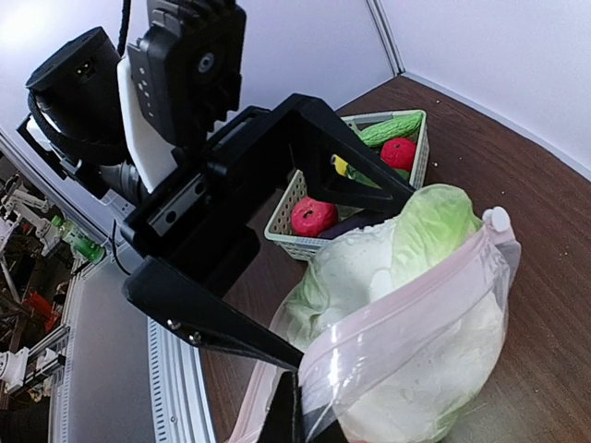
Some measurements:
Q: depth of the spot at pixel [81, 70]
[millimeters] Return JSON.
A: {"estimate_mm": 123}
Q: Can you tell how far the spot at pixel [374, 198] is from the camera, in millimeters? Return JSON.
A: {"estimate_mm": 168}
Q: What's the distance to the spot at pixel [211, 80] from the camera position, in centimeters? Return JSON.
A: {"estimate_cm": 9.7}
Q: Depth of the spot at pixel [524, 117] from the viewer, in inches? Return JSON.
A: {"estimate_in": 18.5}
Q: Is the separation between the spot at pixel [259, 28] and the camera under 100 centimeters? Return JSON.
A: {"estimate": true}
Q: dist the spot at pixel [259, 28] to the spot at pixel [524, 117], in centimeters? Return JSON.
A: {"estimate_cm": 61.6}
